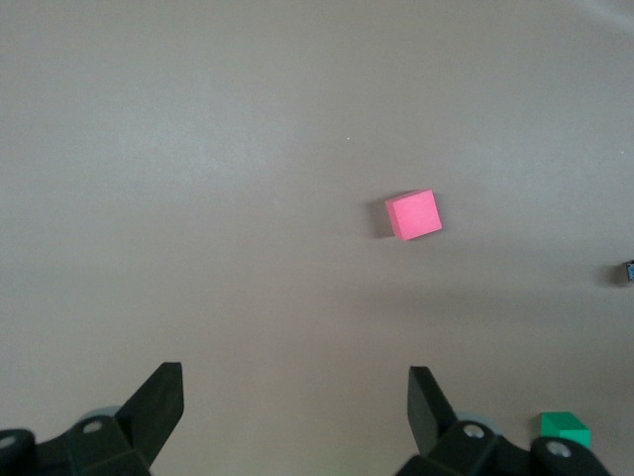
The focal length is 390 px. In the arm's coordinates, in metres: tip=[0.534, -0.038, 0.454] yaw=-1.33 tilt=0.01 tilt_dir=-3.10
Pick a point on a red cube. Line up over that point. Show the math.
Red cube: at (412, 215)
Where the gripper would land: (314, 253)
Gap right in the image ≈ 0.144 m
Gap up in the image ≈ 0.061 m
Image right, in the arm's axes = (cos(yaw), sin(yaw)) = (cos(-1.33), sin(-1.33)) = (0.238, -0.971)
Image up, in the arm's axes = (-sin(yaw), cos(yaw)) = (0.971, 0.238)
Move = gap right × image right + gap up × image up = 0.144 × (0.238, -0.971) + 0.061 × (0.971, 0.238) = (0.094, -0.125) m
Goal = tip + move = (0.534, -0.038) + (0.094, -0.125) = (0.628, -0.163) m
Length of the move = √(0.094² + (-0.125)²) = 0.156 m
Lined up before moving (within 0.02 m)? 0.156 ≥ 0.02, so no
